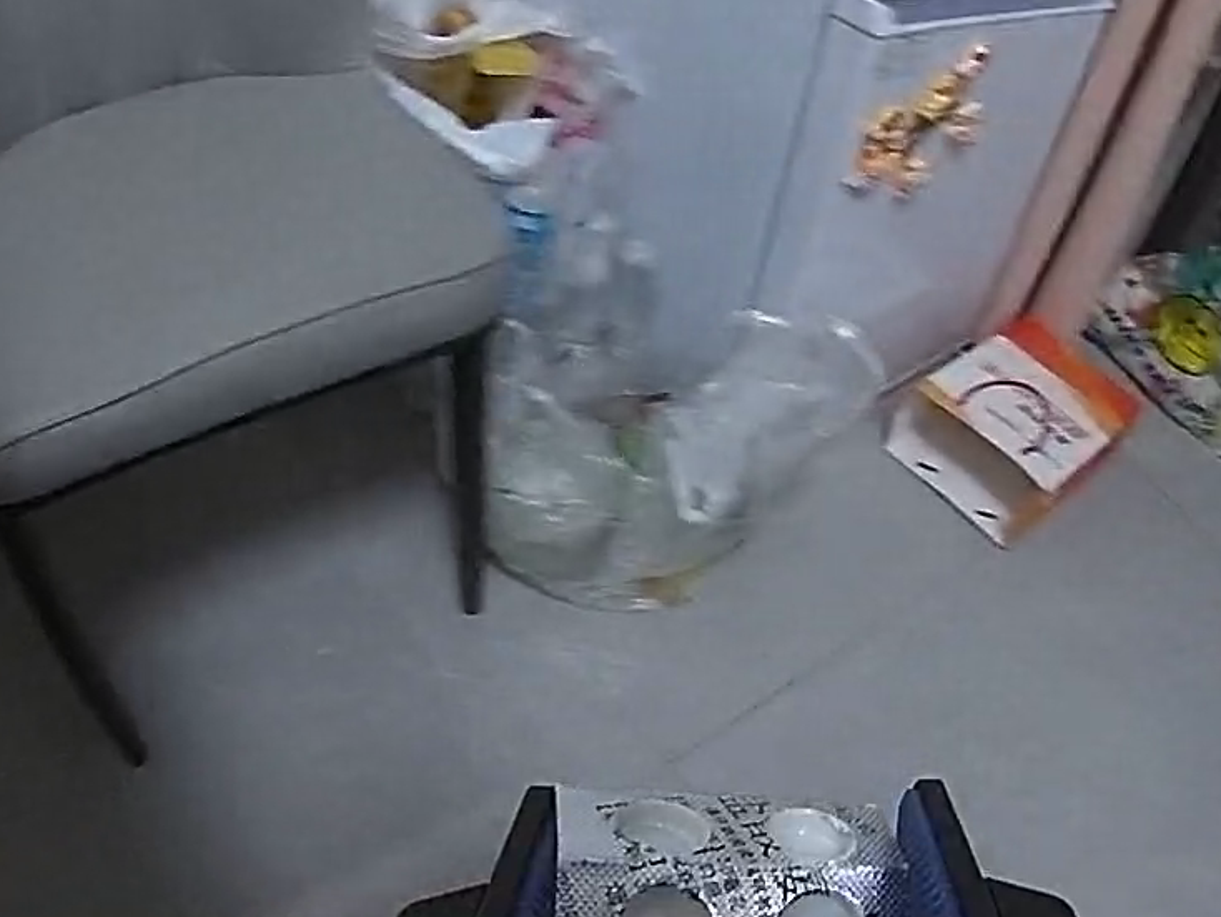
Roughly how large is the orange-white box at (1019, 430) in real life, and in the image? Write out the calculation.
True span ≈ 21.0 cm
Edges: (947, 362), (1073, 481)
Span in pixels = √((1073 - 947)² + (481 - 362)²) = 173 px
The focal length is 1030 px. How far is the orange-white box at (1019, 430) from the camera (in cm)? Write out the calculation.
Depth = focal length · true span / span in pixels = 1030 · 21.0 / 173 = 125.0 cm
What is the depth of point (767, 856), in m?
0.117
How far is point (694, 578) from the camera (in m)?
1.060
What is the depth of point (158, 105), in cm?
71.2
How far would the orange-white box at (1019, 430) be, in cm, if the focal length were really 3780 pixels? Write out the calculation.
Depth = focal length · true span / span in pixels = 3780 · 21.0 / 173 = 458.8 cm
